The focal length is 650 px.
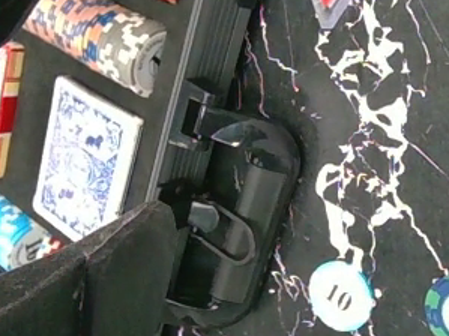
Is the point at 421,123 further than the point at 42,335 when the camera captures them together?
Yes

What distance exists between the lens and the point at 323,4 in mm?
330

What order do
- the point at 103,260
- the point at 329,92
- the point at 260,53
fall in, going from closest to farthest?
the point at 103,260
the point at 329,92
the point at 260,53

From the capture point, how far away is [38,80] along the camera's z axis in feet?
1.368

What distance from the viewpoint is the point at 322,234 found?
364 mm

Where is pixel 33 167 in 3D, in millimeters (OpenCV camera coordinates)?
(-114, -1, 431)

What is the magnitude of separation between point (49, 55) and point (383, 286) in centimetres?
23.6

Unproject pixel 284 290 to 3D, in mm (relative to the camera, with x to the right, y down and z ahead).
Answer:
(37, 72, 389)

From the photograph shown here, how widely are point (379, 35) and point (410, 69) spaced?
2.5 centimetres

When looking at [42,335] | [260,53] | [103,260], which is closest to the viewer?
[42,335]

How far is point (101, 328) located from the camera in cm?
11.5

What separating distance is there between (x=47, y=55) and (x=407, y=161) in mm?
223

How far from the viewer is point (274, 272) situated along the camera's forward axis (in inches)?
15.40

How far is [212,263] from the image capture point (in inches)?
15.79

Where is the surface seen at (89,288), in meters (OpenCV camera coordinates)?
(-0.021, 0.019, 0.110)

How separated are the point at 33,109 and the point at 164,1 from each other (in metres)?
0.125

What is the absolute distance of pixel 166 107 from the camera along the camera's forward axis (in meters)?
0.352

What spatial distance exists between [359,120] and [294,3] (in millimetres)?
74

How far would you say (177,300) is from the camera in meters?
0.397

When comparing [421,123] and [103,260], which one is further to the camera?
[421,123]

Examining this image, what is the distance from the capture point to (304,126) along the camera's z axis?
36.1 cm
